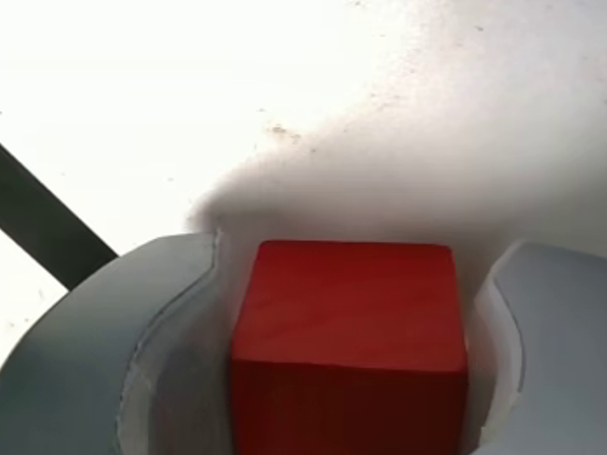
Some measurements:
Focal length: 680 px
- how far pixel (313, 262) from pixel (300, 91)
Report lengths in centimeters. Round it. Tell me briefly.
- Straight line: 3 centimeters.
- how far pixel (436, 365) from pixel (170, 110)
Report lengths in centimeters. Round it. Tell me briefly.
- Straight line: 7 centimeters.
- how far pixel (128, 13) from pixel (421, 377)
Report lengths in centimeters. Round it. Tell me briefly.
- Straight line: 8 centimeters.
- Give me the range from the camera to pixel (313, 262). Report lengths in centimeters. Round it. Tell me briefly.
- That's 14 centimeters.
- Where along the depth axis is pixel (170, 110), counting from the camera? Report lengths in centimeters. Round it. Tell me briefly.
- 14 centimeters.
